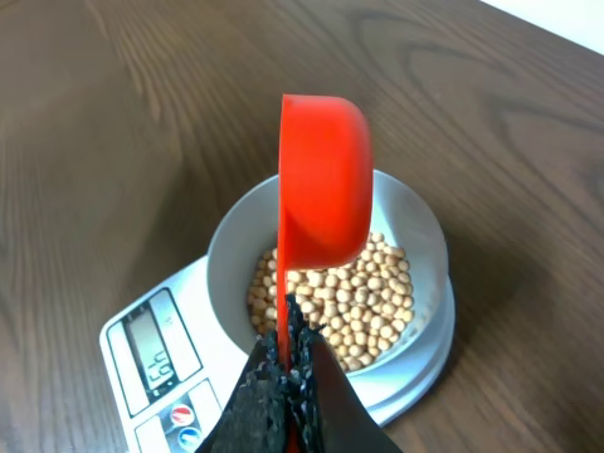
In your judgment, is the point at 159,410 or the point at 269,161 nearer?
the point at 159,410

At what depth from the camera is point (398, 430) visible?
23.0cm

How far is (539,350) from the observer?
0.240 m

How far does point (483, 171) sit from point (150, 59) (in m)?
0.401

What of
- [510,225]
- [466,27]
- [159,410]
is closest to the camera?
[159,410]

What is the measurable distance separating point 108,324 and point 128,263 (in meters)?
0.058

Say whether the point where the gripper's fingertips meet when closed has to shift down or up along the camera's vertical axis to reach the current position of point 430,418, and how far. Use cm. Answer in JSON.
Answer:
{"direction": "down", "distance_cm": 7.2}

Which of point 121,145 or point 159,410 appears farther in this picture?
point 121,145

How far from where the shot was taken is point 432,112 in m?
0.355

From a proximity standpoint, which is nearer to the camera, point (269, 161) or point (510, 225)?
point (510, 225)

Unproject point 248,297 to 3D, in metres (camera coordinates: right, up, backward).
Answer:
(-0.032, -0.042, -0.238)

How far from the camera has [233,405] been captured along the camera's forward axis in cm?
6.9

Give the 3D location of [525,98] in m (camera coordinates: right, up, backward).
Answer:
(0.183, 0.105, -0.344)

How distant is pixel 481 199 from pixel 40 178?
1.357 ft

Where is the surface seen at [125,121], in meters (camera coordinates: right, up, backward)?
(-0.191, 0.114, -0.429)

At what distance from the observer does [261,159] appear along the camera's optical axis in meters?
0.362

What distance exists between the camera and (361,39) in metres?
0.430

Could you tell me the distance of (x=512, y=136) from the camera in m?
0.326

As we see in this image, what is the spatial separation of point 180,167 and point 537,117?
30.4 cm

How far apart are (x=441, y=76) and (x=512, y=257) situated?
190 mm

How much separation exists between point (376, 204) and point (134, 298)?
0.652 feet

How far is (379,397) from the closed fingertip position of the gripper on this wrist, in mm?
132

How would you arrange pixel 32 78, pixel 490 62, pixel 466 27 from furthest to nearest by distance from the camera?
1. pixel 32 78
2. pixel 466 27
3. pixel 490 62

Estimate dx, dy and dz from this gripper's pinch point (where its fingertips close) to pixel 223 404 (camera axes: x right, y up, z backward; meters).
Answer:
(-0.040, -0.069, -0.139)

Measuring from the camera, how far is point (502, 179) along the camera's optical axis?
1.007ft

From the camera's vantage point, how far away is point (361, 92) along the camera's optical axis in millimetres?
386

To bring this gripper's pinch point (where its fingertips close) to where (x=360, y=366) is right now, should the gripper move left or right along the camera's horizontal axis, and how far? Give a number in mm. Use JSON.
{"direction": "right", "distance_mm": 34}
